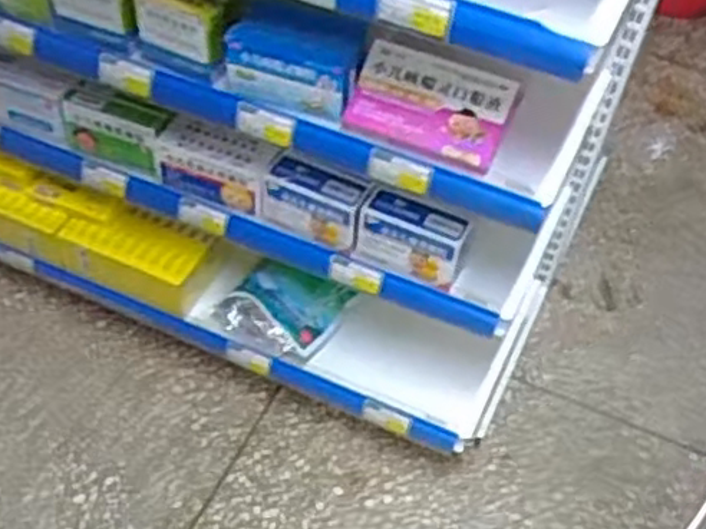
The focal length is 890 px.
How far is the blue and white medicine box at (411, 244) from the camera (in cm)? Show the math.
Edge pixels: (358, 220), (462, 255)
Real size ≈ 13.6 cm
Size in the image = √((462 - 358)² + (255 - 220)²) = 110 px
Distance = focal length · real size / size in the image = 890 · 13.6 / 110 = 110.0 cm
